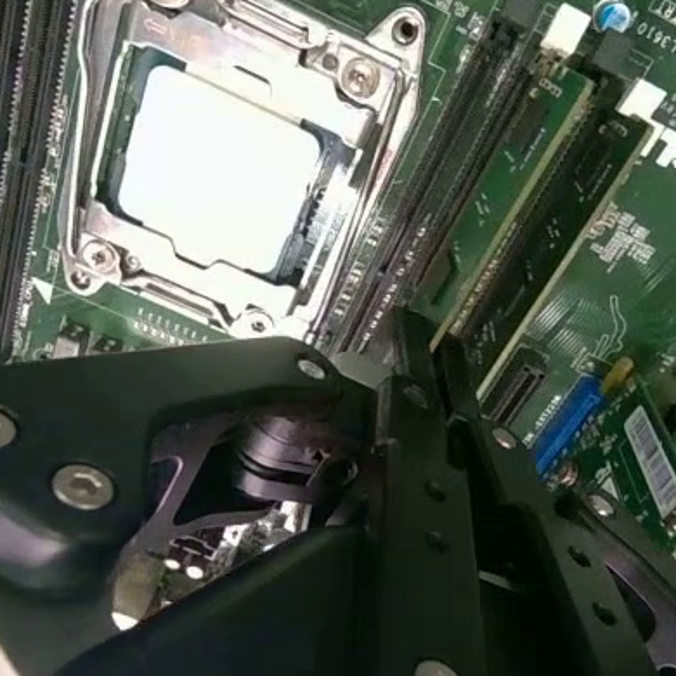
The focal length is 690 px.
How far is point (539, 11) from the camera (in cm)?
13.3
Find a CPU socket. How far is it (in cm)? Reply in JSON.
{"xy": [255, 123], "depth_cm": 16.0}
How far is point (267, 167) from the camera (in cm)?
16.5
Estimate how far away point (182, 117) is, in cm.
16.1
